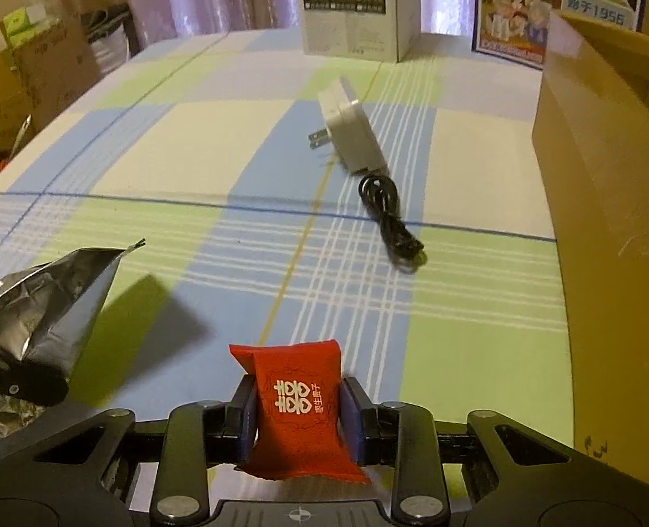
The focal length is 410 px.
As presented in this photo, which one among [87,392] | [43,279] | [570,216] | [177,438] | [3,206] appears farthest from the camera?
[3,206]

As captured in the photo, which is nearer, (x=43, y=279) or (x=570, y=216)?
(x=43, y=279)

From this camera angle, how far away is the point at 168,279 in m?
0.259

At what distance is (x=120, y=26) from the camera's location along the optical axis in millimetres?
1233

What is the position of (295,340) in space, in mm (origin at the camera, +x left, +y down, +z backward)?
(15, 42, -221)

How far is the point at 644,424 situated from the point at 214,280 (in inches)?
9.44

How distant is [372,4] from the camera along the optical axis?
1.405 ft

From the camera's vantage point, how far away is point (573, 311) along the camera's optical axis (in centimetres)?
20.4

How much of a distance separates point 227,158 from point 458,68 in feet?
1.044

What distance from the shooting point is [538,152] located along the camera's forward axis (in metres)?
0.315

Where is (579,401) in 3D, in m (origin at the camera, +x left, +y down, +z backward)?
(-0.128, 0.066, -0.170)

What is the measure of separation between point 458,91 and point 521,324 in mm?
301

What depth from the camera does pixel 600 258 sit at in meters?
0.172

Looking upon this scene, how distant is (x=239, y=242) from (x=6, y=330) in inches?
6.38

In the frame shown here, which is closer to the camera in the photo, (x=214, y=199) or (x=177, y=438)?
(x=177, y=438)

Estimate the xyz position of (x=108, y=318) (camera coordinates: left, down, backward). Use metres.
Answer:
(0.138, 0.034, -0.240)

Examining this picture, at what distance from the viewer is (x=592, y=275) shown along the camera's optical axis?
0.181 meters

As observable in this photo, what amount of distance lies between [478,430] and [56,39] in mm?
1411

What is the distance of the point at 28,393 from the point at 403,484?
0.566 ft

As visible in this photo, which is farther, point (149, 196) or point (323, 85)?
point (323, 85)

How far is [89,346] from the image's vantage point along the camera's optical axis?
0.738ft

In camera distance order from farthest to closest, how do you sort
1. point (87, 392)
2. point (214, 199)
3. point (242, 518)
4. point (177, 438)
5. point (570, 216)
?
point (214, 199)
point (570, 216)
point (87, 392)
point (177, 438)
point (242, 518)

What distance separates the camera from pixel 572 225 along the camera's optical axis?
22.2cm
